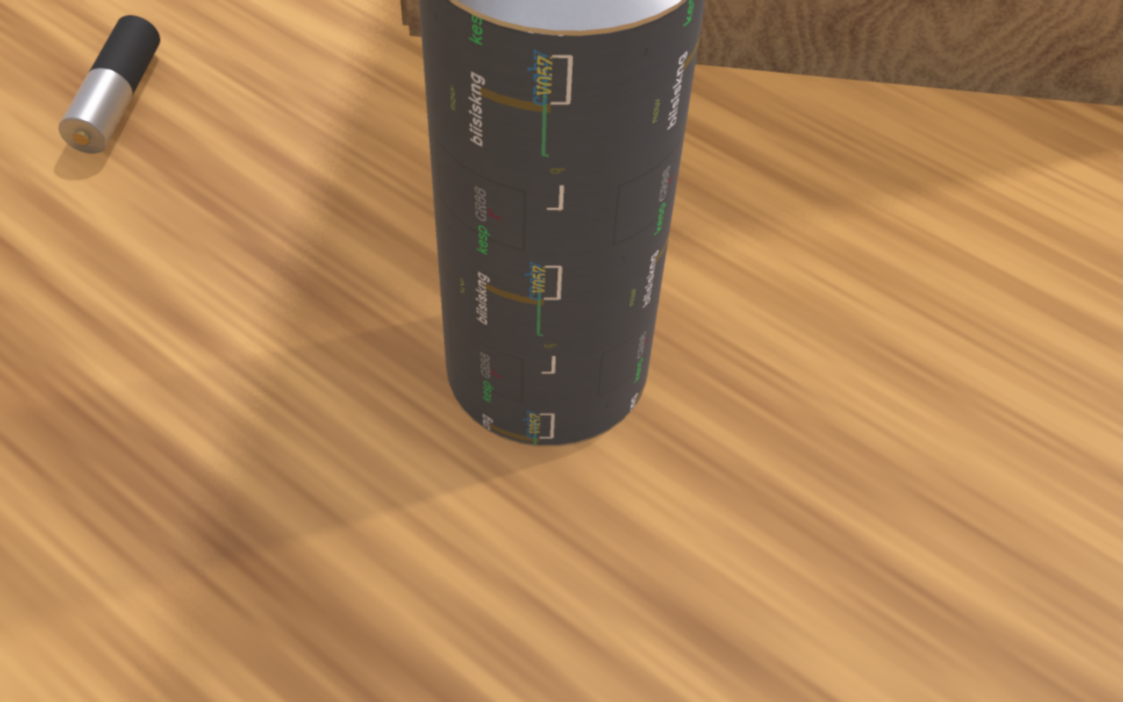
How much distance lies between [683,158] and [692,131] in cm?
1.3

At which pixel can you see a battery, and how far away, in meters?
(110,85), 0.357 meters

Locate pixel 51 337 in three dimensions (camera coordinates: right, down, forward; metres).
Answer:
(-0.136, -0.004, 0.315)

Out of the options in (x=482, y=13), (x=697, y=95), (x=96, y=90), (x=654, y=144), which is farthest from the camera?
(x=697, y=95)

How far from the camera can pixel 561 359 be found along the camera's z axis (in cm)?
26.6

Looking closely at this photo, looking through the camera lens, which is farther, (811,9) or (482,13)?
(811,9)

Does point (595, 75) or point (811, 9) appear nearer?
point (595, 75)

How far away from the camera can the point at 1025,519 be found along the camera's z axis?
0.291 metres

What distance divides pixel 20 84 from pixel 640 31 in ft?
0.849

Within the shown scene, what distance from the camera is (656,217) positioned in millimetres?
244

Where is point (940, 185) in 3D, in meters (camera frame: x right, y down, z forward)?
(0.116, -0.051, 0.362)

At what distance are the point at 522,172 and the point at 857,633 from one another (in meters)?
0.134

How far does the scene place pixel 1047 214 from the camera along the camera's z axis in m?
0.356

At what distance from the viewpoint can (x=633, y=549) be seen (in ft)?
0.926

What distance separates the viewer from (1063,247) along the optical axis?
348 millimetres

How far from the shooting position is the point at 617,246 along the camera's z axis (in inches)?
9.47

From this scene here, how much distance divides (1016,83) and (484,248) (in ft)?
0.746

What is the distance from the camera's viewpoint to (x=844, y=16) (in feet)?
1.221
